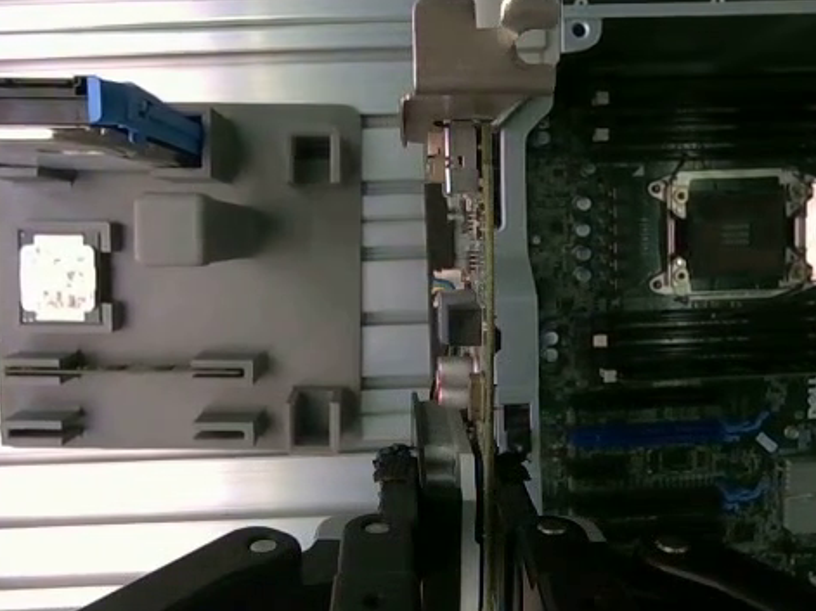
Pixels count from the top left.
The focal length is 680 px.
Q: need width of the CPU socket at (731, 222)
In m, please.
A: 0.08 m.
